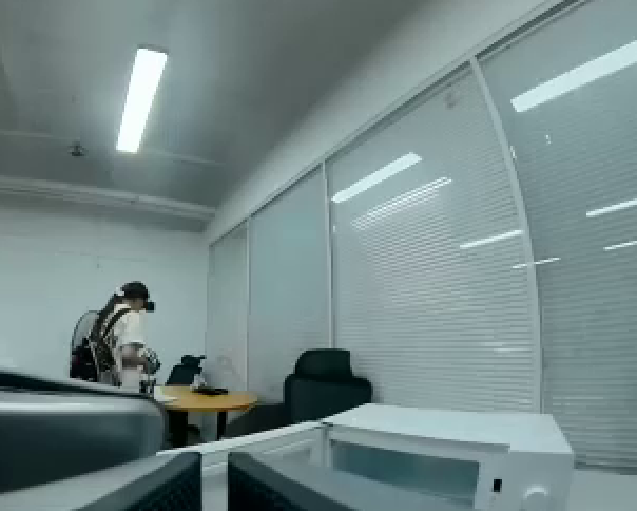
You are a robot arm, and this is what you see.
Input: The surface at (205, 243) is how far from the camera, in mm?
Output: roughly 3672 millimeters
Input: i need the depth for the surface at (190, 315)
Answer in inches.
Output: roughly 133.0 inches
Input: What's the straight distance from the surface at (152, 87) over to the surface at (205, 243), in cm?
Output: roughly 214.0 centimeters
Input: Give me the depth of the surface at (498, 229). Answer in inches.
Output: roughly 48.3 inches
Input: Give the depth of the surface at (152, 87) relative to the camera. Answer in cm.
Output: roughly 180.5 centimeters
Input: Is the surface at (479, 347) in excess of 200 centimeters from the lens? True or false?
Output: false
